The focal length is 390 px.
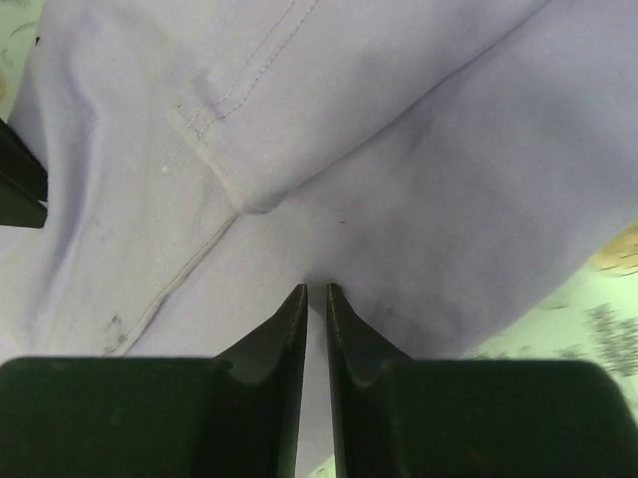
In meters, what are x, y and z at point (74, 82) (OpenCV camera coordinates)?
(-0.109, -0.072, 0.172)

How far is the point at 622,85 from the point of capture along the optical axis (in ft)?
0.350

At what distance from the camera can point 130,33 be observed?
0.520 feet

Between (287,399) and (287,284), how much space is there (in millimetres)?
71

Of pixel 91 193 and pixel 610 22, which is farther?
pixel 91 193

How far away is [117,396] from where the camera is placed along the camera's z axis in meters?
0.032

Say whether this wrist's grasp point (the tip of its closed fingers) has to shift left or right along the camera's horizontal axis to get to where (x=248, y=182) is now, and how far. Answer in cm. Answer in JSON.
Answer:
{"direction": "left", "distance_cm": 2.5}

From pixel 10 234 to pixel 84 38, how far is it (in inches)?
4.27

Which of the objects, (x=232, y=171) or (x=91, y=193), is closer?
(x=232, y=171)

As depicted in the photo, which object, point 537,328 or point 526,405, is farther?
point 537,328

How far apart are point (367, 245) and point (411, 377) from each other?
0.106 metres

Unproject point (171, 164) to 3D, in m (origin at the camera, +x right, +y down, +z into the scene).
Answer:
(-0.060, -0.032, 0.160)

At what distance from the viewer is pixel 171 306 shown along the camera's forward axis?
0.580ft

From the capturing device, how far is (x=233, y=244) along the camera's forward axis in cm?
16.0

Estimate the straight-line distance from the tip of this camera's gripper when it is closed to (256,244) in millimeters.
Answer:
31

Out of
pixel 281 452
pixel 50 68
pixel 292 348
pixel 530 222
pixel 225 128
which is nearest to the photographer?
pixel 281 452

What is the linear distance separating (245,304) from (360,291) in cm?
5.0

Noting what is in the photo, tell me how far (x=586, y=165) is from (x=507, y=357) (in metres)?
0.068

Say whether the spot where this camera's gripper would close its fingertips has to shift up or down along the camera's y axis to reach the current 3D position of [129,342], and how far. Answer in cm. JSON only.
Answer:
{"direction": "down", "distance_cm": 2.9}

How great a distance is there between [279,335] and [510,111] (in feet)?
0.308

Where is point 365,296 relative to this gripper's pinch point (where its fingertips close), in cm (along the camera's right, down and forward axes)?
(1.8, 0.0, -0.7)

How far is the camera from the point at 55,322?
0.672ft

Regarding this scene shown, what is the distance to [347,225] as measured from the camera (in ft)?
0.459

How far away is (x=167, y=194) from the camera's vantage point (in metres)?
0.163

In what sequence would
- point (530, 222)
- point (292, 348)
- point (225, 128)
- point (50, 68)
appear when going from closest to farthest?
point (292, 348) < point (530, 222) < point (225, 128) < point (50, 68)

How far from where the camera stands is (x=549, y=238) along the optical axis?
0.120 m

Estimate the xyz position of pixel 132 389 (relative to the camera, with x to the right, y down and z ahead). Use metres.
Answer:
(-0.016, 0.012, 0.033)
